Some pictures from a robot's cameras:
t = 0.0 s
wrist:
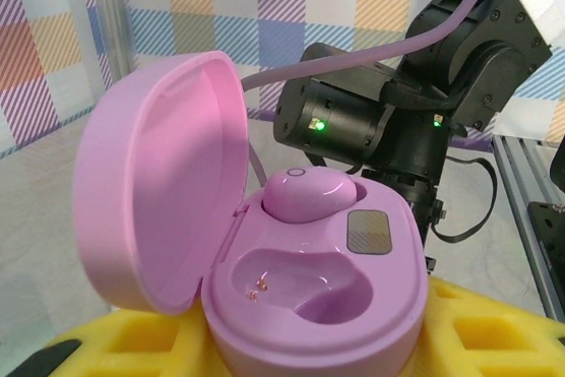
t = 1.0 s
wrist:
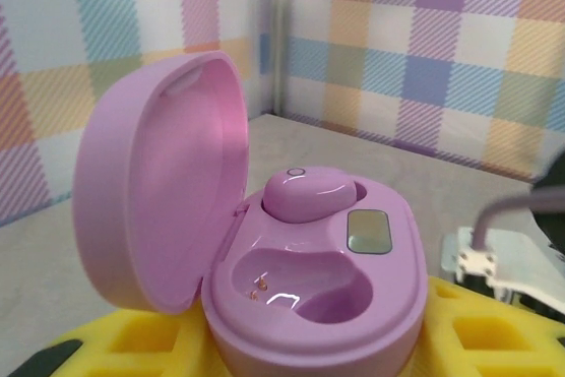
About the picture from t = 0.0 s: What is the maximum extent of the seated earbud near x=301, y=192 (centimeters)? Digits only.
2.1
